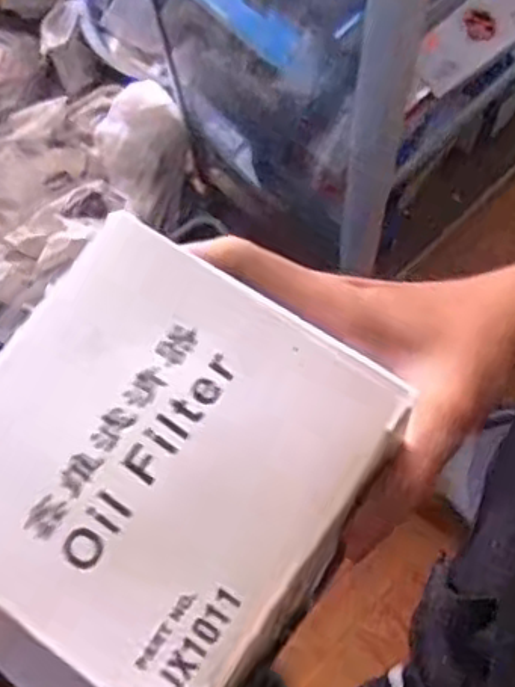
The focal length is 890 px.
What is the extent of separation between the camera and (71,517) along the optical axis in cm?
26.1

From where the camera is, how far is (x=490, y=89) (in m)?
1.252

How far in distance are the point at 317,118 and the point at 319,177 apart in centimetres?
12.9

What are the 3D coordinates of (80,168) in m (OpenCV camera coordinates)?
(-0.283, -0.281, 1.425)

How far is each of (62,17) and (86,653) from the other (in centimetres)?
148.8

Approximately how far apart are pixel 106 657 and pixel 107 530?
3.2 cm

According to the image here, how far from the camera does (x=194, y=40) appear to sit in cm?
115.4

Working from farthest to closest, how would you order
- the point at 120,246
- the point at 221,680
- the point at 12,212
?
1. the point at 12,212
2. the point at 120,246
3. the point at 221,680

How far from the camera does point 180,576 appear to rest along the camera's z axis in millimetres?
256

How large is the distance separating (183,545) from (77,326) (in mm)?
72

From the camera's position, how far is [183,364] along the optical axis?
0.878ft

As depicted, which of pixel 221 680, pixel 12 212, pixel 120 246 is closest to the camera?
pixel 221 680

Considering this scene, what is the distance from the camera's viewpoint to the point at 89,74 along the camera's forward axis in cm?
159.1

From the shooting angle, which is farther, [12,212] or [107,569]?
[12,212]

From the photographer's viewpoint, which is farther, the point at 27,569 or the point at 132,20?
the point at 132,20

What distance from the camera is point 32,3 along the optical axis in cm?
156.8

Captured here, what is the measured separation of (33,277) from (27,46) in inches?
19.90

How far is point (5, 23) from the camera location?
1602 mm

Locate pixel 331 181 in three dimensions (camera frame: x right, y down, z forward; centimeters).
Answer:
(10.4, -22.8, 124.1)

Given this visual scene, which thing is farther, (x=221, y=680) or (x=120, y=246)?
(x=120, y=246)

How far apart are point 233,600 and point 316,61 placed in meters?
0.862

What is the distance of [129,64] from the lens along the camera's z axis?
61.52 inches

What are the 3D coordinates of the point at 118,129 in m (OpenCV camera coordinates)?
(-0.207, -0.318, 1.310)
